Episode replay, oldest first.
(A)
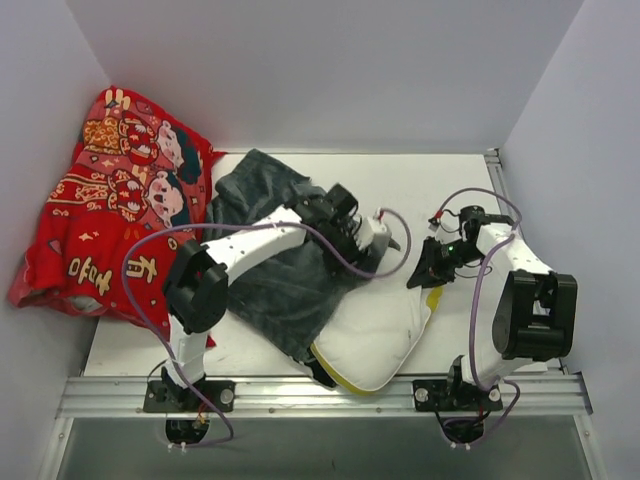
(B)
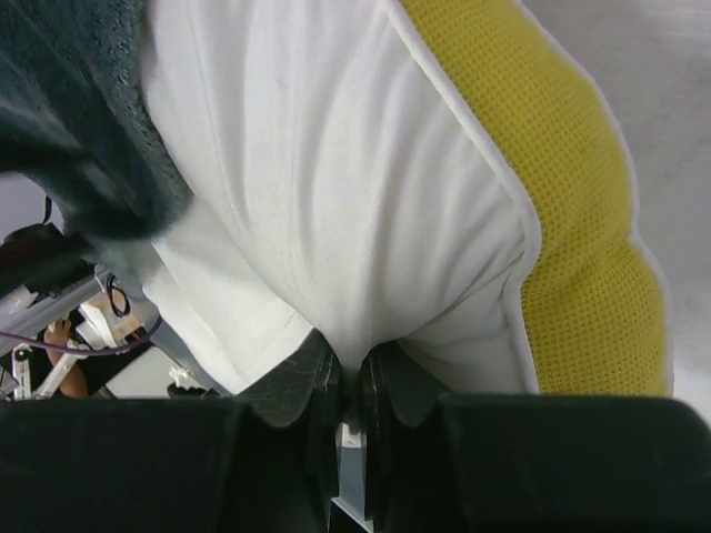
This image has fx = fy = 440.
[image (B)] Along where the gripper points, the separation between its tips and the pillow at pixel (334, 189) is 1.0 cm.
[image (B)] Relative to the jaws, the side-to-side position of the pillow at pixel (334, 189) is 0.3 cm to the left.
